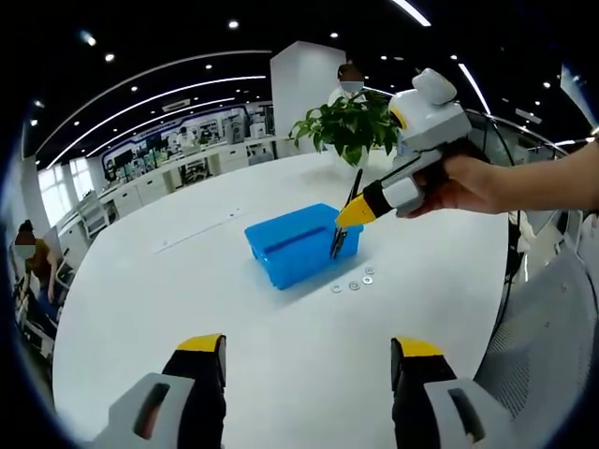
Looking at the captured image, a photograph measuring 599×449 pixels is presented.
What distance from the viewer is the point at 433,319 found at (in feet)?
0.700

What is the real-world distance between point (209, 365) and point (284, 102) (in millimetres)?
3365

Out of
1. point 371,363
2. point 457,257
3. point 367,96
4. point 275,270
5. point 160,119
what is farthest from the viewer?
point 160,119

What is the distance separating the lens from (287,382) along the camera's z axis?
171 millimetres

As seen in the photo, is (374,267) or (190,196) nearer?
(374,267)

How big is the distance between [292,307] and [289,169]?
715 millimetres

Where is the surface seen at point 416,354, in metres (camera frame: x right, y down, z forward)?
(0.053, 0.057, 0.076)

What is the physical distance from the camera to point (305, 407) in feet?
0.477

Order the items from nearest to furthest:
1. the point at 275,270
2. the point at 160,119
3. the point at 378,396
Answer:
1. the point at 378,396
2. the point at 275,270
3. the point at 160,119

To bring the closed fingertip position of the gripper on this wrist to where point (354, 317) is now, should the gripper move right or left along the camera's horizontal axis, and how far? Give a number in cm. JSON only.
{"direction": "right", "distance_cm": 5.4}

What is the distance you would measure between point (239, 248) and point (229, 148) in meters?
2.362

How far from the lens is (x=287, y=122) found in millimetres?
2715

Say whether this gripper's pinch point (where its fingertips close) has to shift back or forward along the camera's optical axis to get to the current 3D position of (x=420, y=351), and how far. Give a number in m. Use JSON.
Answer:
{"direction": "back", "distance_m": 0.037}

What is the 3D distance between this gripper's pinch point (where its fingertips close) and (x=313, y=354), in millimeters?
109

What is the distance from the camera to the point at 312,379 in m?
0.173

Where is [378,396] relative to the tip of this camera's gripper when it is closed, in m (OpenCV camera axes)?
(0.067, 0.101, 0.032)

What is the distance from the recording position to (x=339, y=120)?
0.554m

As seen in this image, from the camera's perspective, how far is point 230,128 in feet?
8.364

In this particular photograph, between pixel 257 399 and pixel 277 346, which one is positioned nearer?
pixel 257 399

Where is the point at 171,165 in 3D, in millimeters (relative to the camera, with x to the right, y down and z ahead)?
(-1823, -1000, 2002)

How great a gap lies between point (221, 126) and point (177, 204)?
16.501 ft

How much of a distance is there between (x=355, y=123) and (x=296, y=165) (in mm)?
444

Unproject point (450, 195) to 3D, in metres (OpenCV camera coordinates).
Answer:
(0.162, -0.053, 0.181)

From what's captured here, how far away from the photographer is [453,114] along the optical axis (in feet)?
0.364

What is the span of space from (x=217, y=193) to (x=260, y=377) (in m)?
0.665

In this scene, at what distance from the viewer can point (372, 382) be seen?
16.2cm

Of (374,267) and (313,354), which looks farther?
(374,267)
